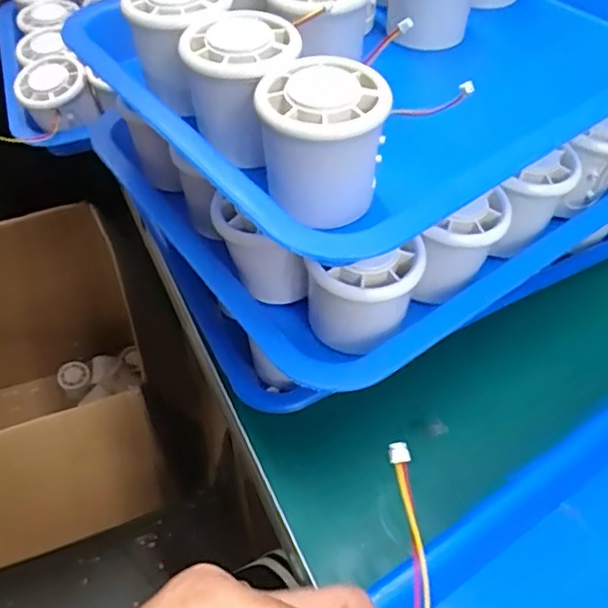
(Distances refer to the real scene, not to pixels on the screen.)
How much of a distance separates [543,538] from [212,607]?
7.99 inches

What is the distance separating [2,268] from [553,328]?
2.858 ft

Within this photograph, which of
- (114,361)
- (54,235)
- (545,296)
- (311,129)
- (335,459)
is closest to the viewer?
(311,129)

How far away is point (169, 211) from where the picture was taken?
1.283 ft

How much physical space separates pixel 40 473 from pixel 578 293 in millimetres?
620

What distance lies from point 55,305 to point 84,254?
5.81 inches

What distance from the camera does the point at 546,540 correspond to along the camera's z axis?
314 mm

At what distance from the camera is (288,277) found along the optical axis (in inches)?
12.13

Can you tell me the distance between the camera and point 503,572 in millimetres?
304

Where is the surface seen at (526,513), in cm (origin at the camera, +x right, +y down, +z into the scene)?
(11.6, 10.9, 31.0)

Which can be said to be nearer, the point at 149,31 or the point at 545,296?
the point at 149,31

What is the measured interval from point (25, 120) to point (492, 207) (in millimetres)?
386

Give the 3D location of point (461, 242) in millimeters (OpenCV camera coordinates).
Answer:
(77, -30, 292)

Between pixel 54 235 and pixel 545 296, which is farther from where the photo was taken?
pixel 54 235

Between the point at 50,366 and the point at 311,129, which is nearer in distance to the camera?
the point at 311,129

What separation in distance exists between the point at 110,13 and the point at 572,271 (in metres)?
0.334

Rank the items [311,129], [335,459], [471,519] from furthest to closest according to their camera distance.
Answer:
1. [335,459]
2. [471,519]
3. [311,129]

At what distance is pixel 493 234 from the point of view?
0.293 metres

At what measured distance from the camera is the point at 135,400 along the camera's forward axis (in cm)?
71.9

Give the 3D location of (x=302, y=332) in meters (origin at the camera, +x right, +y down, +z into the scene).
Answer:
(-0.001, 0.015, 0.321)

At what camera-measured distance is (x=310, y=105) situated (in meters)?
0.245

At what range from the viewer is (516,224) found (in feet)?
1.082

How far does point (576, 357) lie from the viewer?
0.387m
